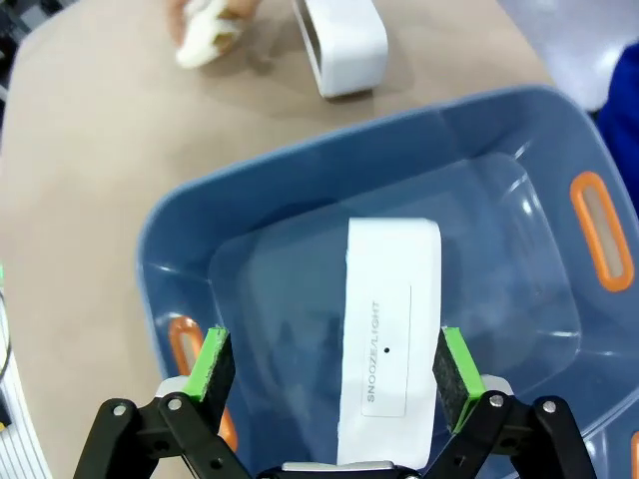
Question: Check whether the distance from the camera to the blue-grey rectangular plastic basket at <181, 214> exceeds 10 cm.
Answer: Yes.

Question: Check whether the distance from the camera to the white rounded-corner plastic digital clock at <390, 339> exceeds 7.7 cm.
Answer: Yes.

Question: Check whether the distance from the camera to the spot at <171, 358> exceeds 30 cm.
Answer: No.

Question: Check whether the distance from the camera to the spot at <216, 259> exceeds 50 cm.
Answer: No.

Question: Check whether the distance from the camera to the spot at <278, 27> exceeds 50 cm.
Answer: No.

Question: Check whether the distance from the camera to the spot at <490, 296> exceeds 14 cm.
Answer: Yes.

